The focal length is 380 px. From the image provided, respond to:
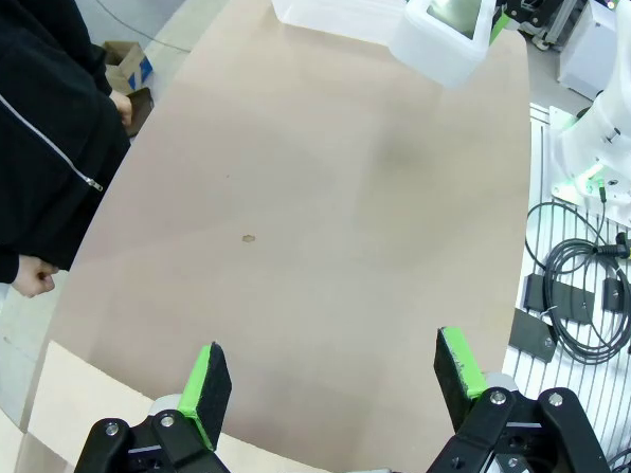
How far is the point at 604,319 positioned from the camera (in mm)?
569

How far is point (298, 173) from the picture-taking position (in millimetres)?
518

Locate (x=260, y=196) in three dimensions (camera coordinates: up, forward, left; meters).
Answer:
(0.054, 0.507, 0.073)

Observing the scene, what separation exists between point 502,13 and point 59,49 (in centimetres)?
61.6

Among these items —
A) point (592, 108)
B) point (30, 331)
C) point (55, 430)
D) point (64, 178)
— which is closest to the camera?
point (55, 430)

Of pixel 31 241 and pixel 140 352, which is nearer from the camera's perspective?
pixel 140 352

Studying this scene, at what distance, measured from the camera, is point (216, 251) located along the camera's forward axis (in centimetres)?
48.2

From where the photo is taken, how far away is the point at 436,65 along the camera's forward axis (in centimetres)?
26.6

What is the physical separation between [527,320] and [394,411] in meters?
0.314

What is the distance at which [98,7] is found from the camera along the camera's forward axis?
4.986ft

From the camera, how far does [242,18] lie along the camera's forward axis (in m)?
0.639

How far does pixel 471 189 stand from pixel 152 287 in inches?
17.80

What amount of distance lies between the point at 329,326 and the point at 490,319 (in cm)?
20.5

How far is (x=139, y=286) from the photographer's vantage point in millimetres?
469

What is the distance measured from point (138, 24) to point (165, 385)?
2.109 metres

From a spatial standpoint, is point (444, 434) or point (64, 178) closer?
point (444, 434)

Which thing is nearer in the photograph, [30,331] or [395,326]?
[395,326]

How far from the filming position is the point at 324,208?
1.638 ft

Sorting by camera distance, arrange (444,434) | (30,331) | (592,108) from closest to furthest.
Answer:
(444,434)
(592,108)
(30,331)

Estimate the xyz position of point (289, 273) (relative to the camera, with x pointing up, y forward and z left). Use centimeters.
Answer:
(-4.6, 47.1, 3.2)

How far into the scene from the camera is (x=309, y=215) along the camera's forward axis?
1.629 ft

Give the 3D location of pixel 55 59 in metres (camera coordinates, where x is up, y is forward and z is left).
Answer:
(0.274, 0.449, 0.399)

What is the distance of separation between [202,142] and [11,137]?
288mm
